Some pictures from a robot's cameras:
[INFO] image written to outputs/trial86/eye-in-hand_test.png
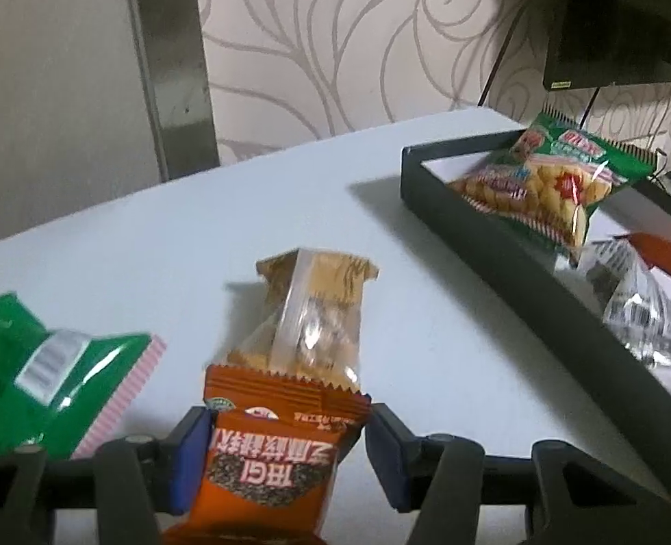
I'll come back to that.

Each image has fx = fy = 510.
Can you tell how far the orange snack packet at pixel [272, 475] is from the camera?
Its depth is about 128 mm.

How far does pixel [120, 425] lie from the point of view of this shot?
Approximately 214 mm.

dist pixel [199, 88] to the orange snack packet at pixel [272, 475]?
Close to 376 mm.

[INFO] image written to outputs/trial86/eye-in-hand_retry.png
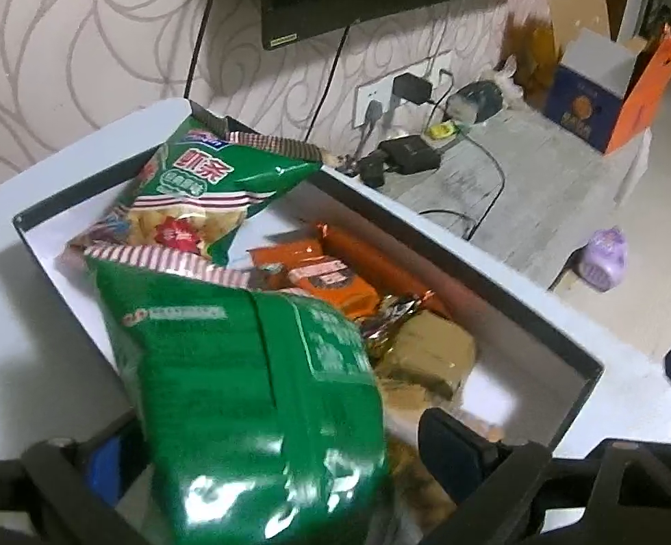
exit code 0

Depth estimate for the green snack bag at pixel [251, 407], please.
Around 115 mm.

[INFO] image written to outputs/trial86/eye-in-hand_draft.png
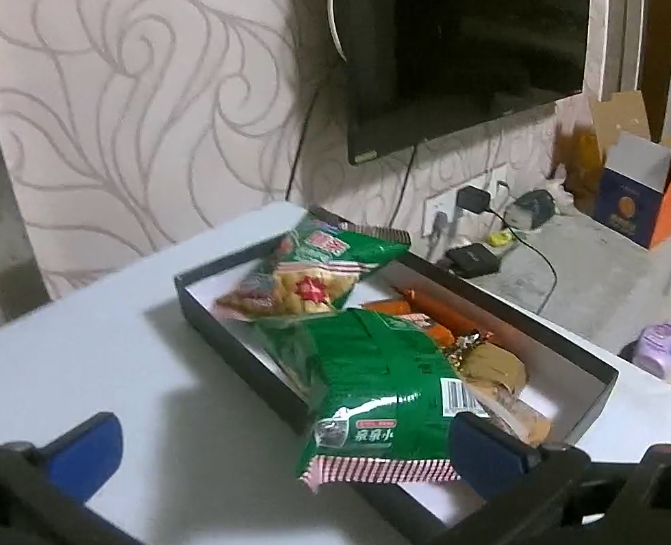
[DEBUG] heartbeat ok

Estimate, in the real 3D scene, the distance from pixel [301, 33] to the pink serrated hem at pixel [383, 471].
Somewhere around 626 mm.

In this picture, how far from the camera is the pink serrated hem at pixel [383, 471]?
Close to 198 mm.

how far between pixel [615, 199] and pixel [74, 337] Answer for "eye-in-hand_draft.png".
Somewhere around 1357 mm.

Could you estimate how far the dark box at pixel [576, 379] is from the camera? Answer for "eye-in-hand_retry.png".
It's about 232 mm away.

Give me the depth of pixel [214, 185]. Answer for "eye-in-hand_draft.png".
664 mm or so.

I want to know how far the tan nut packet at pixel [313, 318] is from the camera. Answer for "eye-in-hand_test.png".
Close to 230 mm.

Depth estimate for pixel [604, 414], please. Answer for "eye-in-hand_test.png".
Around 222 mm.

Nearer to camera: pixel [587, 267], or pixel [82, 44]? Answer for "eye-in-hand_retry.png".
Pixel [82, 44] is in front.

